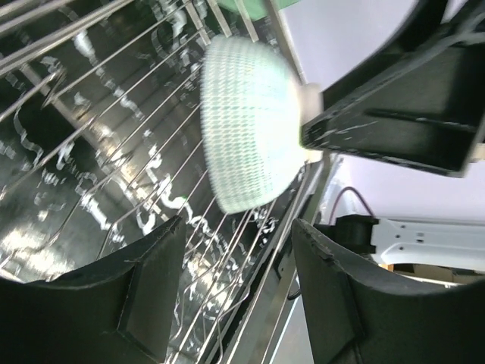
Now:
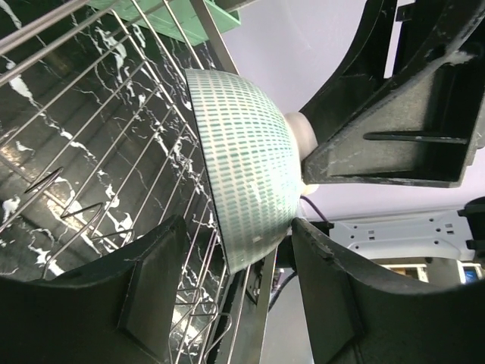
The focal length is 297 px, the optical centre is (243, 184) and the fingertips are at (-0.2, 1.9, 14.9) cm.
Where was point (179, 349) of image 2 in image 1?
[199, 309]
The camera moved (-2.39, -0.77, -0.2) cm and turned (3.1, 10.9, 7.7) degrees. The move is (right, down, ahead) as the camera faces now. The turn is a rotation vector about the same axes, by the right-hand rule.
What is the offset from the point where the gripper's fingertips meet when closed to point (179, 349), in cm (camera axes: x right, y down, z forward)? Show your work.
In image 1: (199, 309)
Lens distortion: small
Without the rotation = (199, 309) rotated by (-3.1, -10.9, -7.7) degrees = (157, 343)
Parallax in x = 157 − 179 = -22 px
Pixels from centre = 157 − 243 = -86 px
Depth = (focal length × move right − pixels from centre × move ahead) / parallax = (297 × (-2.39) − (-86) × (-0.2)) / (-22) = (-709.83 − 17.2) / (-22) = -727.03 / (-22) = 33.0 cm
Right of the camera ≈ -7.2 cm
Down from the camera ≈ 18.5 cm
Offset = (right, down, depth) − fingertips = (-7.2, 18.5, 33.0) − (-0.2, 1.9, 14.9) = (-7.0, 16.6, 18.1) cm
Between the fingers? no
